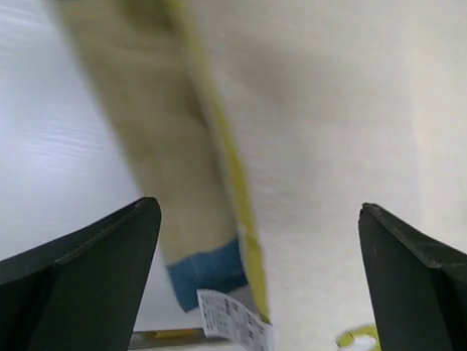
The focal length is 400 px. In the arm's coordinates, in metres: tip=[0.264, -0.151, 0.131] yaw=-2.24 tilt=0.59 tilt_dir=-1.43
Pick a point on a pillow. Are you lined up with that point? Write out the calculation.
Pillow: pixel (428, 92)
Spot straight below the gripper: (183, 111)
Error right in the image ≈ 0.116 m
Error up in the image ≈ 0.021 m
Image right, in the arm's axes = (cos(yaw), sin(yaw)) = (cos(-2.24), sin(-2.24)) = (-0.620, -0.784)
Image up, in the arm's axes = (-sin(yaw), cos(yaw)) = (0.784, -0.620)
Move = error right × image right + error up × image up = 0.116 × (-0.620, -0.784) + 0.021 × (0.784, -0.620) = (-0.055, -0.104) m
Target = tip + move = (0.264, -0.151) + (-0.055, -0.104) = (0.209, -0.255) m
Length of the move = √((-0.055)² + (-0.104)²) = 0.118 m
Lined up (within 0.02 m)? 0.118 ≥ 0.02, so no
